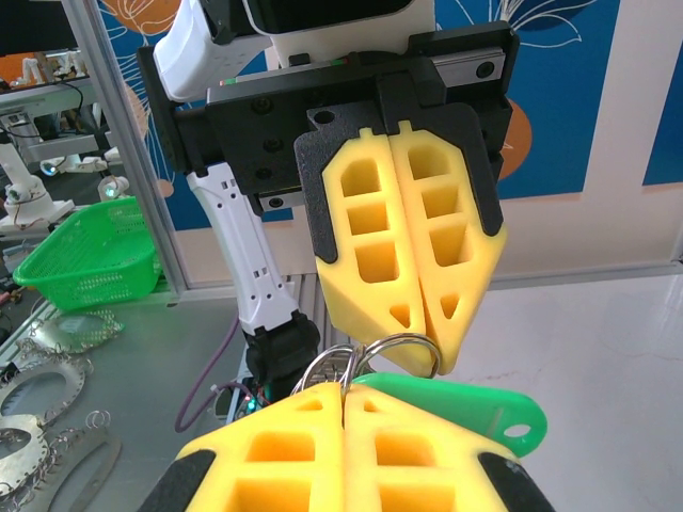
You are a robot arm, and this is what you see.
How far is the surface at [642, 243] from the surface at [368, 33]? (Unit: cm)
92.1
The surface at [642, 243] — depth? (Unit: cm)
83.3
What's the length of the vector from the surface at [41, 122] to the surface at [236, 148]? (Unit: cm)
86.4
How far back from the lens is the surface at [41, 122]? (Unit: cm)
78.5
